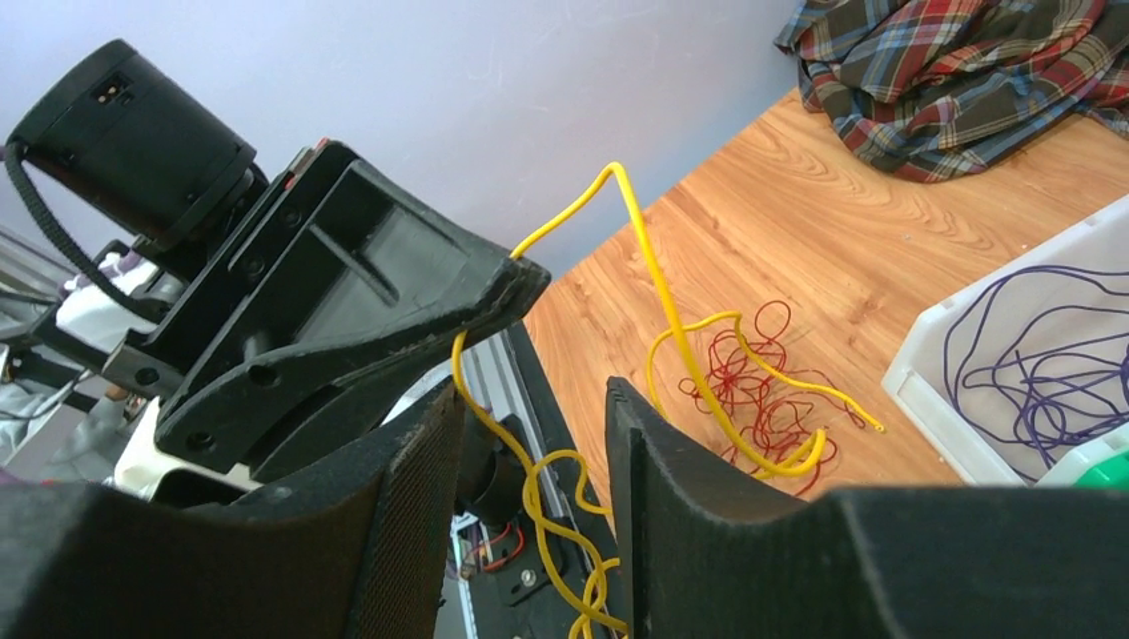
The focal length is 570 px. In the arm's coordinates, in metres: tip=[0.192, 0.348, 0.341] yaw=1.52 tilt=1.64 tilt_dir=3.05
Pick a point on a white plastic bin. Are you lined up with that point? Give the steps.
White plastic bin: pixel (1092, 245)
Spot straight below the gripper: (536, 391)
Offset right in the picture ≈ 0.221 m
Offset up in the picture ≈ 0.178 m
Picture right, in the arm's axes = (cos(yaw), sin(yaw)) = (cos(1.52), sin(1.52)) = (0.051, 0.999)
Picture up, in the arm's axes = (-sin(yaw), cos(yaw)) = (-0.999, 0.051)
Move = offset right × picture right + offset up × picture up = 0.221 × (0.051, 0.999) + 0.178 × (-0.999, 0.051) = (-0.167, 0.230) m
New position = tip + move = (0.192, 0.348) + (-0.167, 0.230) = (0.025, 0.578) m
Length of the move = √((-0.167)² + 0.230²) = 0.284 m
Lined up (within 0.02 m)? 0.284 ≥ 0.02, so no
